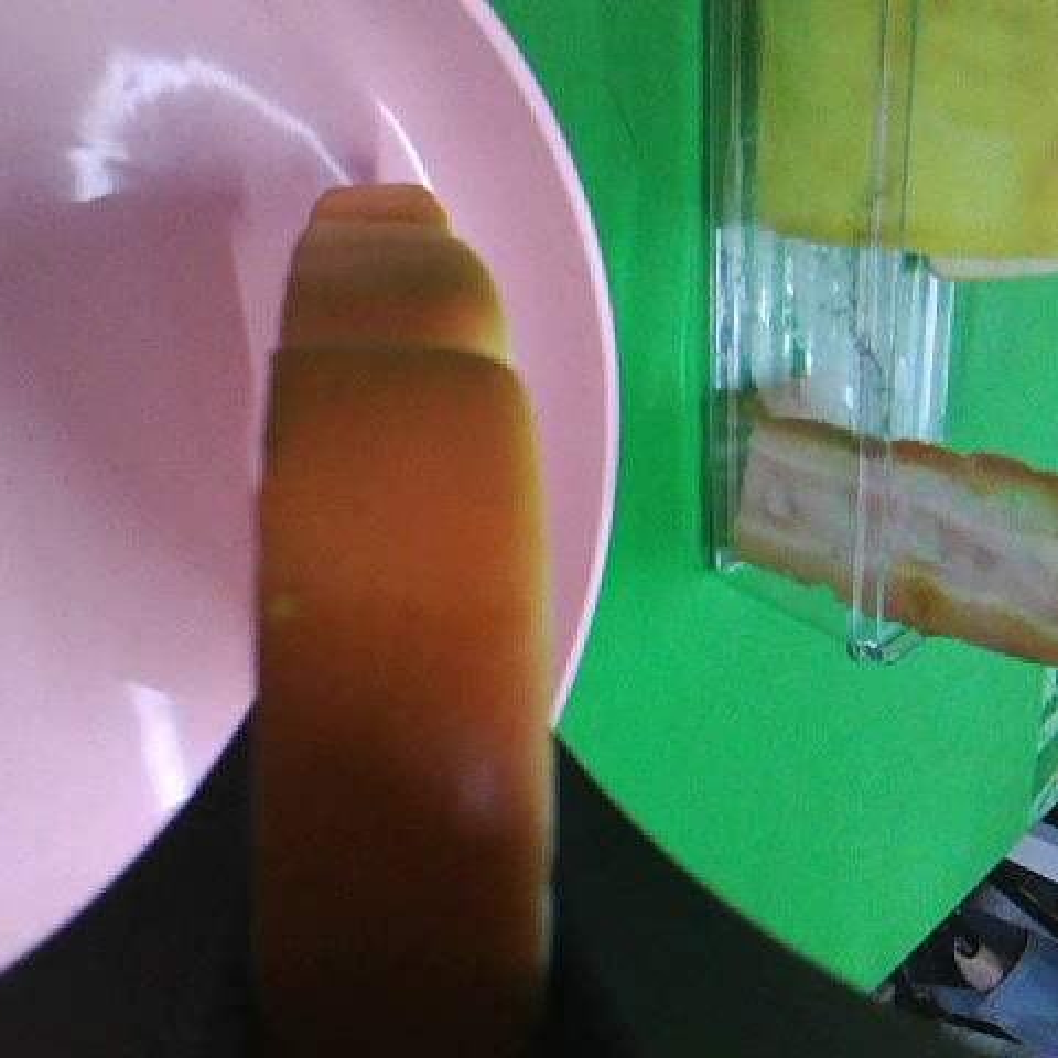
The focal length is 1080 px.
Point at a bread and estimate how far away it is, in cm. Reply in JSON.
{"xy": [400, 880], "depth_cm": 6.4}
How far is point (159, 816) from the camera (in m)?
0.199
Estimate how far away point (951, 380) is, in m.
0.361
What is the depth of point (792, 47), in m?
0.240
